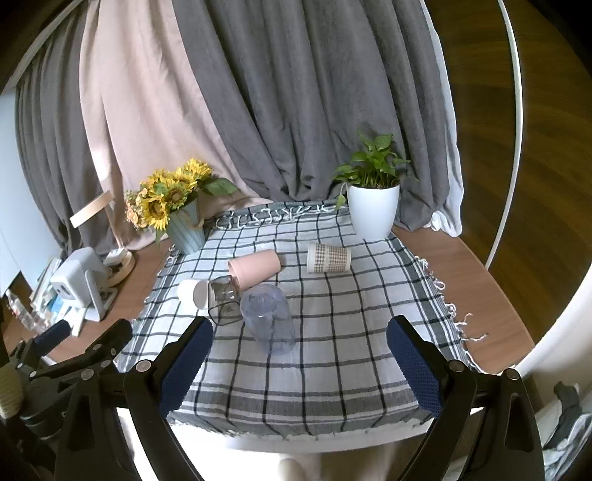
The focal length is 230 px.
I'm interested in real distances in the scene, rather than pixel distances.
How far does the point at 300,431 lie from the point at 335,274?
34.1 cm

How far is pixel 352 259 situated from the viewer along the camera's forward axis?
0.544 metres

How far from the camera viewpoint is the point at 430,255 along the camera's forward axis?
1.716ft

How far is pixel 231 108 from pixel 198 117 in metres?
0.143

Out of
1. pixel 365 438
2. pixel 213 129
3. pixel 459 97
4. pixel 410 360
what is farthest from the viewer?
pixel 213 129

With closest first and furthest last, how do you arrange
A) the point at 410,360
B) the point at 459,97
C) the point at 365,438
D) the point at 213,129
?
the point at 410,360 → the point at 365,438 → the point at 459,97 → the point at 213,129

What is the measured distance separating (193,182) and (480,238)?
0.778 metres

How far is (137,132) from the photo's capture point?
51.9 centimetres

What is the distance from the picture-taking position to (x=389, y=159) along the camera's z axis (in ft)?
1.726

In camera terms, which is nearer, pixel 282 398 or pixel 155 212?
pixel 282 398

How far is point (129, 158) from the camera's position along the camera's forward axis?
1.833 feet

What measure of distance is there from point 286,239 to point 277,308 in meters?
0.371

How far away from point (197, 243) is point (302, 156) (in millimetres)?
420

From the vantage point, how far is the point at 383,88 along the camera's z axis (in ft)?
1.442

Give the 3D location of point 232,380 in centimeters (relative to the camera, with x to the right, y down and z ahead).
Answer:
(-11.2, 21.3, 33.3)

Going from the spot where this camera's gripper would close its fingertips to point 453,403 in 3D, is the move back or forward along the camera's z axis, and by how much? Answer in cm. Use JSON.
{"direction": "back", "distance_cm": 8.0}

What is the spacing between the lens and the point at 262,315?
11.56 inches

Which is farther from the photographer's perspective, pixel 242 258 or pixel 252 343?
pixel 242 258

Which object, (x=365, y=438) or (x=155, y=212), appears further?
(x=155, y=212)

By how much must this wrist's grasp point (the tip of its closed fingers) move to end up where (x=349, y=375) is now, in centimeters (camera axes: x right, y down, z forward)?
(7.7, 15.5, 18.9)

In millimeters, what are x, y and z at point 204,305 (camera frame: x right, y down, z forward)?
(-209, 113, 467)

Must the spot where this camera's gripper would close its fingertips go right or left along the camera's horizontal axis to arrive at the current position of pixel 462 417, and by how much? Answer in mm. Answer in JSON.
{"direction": "right", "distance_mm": 49}

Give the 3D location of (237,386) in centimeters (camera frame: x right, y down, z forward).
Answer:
(-10.2, 21.8, 32.3)

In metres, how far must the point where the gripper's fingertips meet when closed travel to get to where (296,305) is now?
0.332

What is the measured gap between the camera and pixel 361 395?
0.286 metres

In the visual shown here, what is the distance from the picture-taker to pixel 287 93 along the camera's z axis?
533 millimetres

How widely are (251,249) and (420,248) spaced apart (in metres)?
0.467
